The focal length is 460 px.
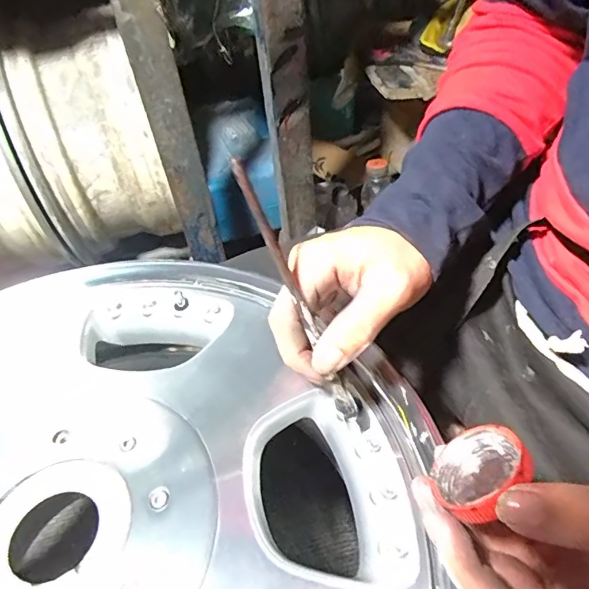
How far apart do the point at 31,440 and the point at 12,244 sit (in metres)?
0.43

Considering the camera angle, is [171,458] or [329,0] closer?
[171,458]

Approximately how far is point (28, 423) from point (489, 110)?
1.299 feet

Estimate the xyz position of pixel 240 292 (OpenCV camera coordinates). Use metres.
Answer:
(-0.047, -0.002, 0.394)

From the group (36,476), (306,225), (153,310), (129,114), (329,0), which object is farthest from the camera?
(329,0)

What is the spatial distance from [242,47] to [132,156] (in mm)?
720

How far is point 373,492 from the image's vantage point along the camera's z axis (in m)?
0.28

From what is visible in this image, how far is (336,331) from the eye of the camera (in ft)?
0.85

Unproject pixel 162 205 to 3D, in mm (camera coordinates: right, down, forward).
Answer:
(-193, -130, 665)

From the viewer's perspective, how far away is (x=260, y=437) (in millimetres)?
306

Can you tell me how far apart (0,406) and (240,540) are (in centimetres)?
20.6

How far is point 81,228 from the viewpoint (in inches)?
25.48

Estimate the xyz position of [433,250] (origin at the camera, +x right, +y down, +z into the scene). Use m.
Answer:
(0.086, -0.027, 0.282)

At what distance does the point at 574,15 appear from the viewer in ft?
1.01

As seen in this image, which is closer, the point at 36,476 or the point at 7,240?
the point at 36,476

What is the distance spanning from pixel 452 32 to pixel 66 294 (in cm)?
74.4

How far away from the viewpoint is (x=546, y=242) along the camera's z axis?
0.34 m

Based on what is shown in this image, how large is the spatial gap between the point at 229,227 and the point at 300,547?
0.49 meters

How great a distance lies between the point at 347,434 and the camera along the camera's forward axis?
0.31 m

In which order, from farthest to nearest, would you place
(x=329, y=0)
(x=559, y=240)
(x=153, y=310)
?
(x=329, y=0)
(x=153, y=310)
(x=559, y=240)

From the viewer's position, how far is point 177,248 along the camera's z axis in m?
0.81

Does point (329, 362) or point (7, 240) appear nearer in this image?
point (329, 362)

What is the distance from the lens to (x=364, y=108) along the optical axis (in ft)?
4.16
